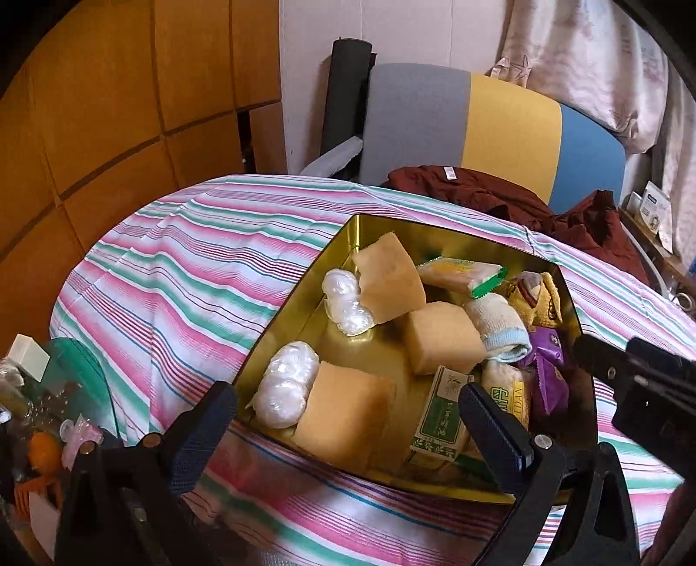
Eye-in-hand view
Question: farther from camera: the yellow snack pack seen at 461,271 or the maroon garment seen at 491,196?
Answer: The maroon garment is further away.

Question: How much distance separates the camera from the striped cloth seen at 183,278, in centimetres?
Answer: 30.8cm, roughly.

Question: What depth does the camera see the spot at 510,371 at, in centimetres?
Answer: 19.4cm, roughly.

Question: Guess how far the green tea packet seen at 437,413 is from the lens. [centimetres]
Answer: Around 15.9cm.

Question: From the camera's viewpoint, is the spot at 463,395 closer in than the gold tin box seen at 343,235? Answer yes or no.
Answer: Yes.

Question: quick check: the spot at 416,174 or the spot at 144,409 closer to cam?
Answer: The spot at 144,409, I think.

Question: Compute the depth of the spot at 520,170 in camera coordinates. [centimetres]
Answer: Around 72.2cm.

